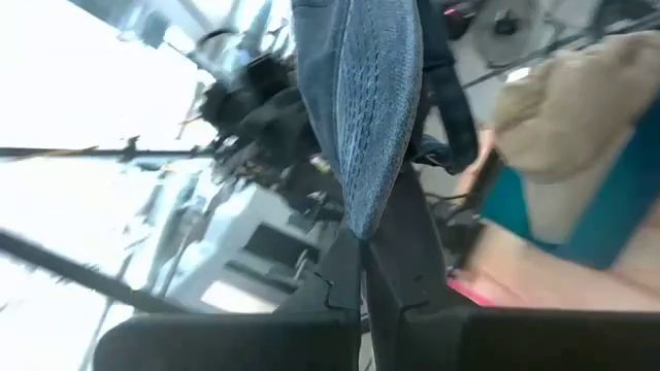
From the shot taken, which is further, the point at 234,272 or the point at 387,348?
the point at 234,272

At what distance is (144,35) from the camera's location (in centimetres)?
290.6

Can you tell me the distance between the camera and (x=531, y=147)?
398 millimetres

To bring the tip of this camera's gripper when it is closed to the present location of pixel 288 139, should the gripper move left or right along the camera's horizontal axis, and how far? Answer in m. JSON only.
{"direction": "left", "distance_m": 0.045}

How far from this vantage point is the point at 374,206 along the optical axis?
0.098 metres

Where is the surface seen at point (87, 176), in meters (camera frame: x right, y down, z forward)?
(-2.405, -0.110, 3.319)

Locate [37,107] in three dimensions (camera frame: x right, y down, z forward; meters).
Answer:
(-2.079, -0.576, 2.376)

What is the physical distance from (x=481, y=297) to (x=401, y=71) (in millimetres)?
539

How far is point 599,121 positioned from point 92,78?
329.9 cm

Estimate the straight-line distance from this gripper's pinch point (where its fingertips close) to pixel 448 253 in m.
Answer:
0.575

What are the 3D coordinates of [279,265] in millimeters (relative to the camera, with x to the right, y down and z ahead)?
(-651, 1079, 4639)

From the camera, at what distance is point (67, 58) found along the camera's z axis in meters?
2.456

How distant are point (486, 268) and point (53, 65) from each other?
3.067 metres

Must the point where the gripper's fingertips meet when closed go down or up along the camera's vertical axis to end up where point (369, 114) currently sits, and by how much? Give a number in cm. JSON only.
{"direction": "up", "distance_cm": 4.0}

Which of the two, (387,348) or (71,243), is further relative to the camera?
(71,243)

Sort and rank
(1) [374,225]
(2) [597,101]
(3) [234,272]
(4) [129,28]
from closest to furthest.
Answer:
(1) [374,225]
(2) [597,101]
(4) [129,28]
(3) [234,272]

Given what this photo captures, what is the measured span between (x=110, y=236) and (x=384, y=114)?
4.603 metres

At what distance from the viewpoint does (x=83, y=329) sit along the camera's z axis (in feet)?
12.366

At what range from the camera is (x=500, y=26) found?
100.41 inches

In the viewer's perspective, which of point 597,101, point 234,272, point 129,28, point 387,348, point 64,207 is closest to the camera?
point 387,348

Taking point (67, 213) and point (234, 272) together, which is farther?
point (234, 272)

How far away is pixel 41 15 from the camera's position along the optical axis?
223.4cm

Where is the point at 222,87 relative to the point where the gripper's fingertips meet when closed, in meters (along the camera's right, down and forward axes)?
(-0.132, -0.135, 0.276)

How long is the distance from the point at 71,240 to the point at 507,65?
435.0cm

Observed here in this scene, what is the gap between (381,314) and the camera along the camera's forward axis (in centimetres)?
7.7

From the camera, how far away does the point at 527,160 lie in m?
0.402

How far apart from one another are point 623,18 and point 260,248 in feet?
14.929
